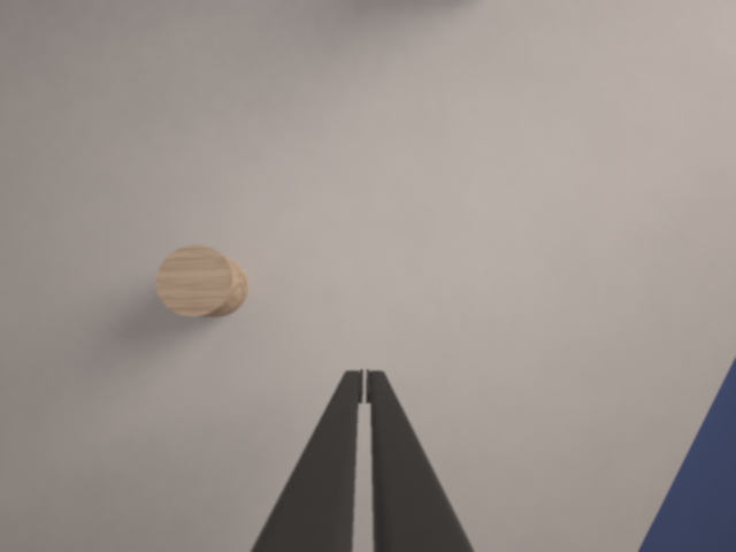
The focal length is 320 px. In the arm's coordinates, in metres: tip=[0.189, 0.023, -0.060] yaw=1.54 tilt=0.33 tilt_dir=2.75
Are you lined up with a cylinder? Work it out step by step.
Cylinder: pixel (201, 282)
Where the gripper would land: (357, 364)
Error right in the picture ≈ -0.077 m
Error up in the picture ≈ 0.043 m
Picture right, in the arm's axes = (cos(yaw), sin(yaw)) = (cos(1.54), sin(1.54)) = (0.031, 1.000)
Picture up, in the arm's axes = (-sin(yaw), cos(yaw)) = (-1.000, 0.031)
Move = error right * picture right + error up * picture up = -0.077 * (0.031, 1.000) + 0.043 * (-1.000, 0.031) = (-0.045, -0.076) m
New position = tip + move = (0.189, 0.023) + (-0.045, -0.076) = (0.144, -0.053) m
Length of the move = sqrt((-0.045)^2 + (-0.076)^2) = 0.088 m
Lined up (within 0.02 m)? 0.088 >= 0.02, so no
